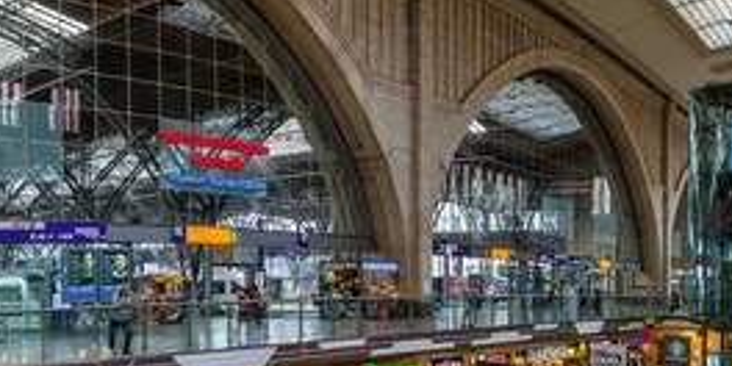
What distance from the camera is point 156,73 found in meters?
27.0

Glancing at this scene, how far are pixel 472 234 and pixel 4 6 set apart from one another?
22111 millimetres

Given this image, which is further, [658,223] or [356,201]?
[658,223]

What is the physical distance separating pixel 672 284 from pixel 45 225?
45.0 meters

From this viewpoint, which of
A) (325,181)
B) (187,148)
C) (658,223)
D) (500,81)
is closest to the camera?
(187,148)

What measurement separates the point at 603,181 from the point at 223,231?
105 feet

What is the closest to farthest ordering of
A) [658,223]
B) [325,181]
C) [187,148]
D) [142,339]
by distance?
[142,339], [187,148], [325,181], [658,223]

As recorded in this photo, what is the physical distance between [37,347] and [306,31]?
1539cm

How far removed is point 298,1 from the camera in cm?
2939

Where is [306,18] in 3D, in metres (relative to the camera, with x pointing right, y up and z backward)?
(-1.81, 4.95, -29.57)

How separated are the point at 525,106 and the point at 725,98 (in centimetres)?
1759

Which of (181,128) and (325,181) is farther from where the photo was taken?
(325,181)

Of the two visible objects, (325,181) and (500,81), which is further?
(500,81)

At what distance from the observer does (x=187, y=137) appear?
27.0 m

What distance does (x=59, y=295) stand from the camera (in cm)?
2440

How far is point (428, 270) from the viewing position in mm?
33016

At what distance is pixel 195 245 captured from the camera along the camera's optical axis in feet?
91.2

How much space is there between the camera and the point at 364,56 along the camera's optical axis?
3181 centimetres

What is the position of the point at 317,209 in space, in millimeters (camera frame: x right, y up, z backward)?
(-1643, -919, -32374)

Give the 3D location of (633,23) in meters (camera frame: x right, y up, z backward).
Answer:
(12.77, 7.53, -46.57)

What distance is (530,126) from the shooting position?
47.5 meters

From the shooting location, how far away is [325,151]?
107ft

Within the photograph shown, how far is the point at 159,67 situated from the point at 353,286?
377 inches
